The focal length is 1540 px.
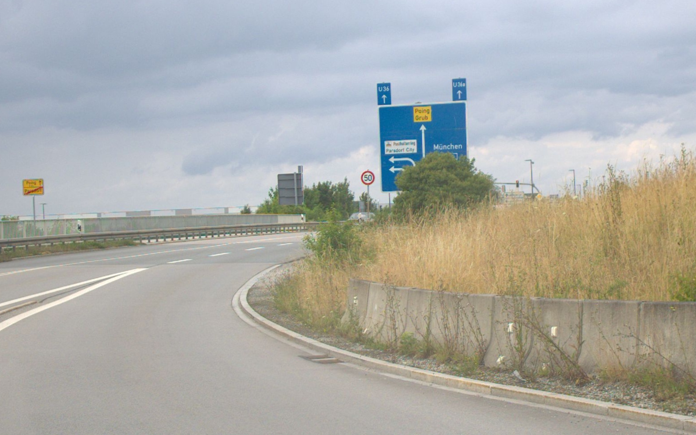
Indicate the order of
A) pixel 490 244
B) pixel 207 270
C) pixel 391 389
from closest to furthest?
1. pixel 391 389
2. pixel 490 244
3. pixel 207 270

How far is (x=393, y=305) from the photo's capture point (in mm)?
20705

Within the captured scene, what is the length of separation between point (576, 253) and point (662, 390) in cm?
574

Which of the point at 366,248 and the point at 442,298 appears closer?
the point at 442,298

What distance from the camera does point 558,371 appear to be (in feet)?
48.2

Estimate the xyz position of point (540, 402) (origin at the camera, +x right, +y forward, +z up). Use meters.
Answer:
(1.68, 13.41, -1.61)

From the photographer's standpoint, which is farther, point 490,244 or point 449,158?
point 449,158

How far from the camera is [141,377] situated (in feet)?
55.5

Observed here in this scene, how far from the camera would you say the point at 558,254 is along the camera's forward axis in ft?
67.6

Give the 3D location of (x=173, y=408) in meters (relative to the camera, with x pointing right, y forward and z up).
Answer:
(-1.53, 13.45, -1.66)

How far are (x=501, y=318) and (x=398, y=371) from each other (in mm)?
1369

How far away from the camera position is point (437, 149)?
61.8 meters

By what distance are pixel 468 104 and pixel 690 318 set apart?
160 feet

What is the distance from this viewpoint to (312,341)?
21.7 metres

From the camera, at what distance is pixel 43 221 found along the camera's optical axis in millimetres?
68744

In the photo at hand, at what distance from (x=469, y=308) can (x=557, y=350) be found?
2.54 meters

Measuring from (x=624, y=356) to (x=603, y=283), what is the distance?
213 centimetres

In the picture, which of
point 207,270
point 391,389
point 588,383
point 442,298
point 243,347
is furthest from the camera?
point 207,270

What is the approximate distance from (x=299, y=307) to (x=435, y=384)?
37.3 feet

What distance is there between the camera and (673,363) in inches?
508

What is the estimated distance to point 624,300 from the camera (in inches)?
611

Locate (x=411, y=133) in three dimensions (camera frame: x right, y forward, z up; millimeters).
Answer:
(2555, 62172, 3368)

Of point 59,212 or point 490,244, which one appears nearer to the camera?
point 490,244
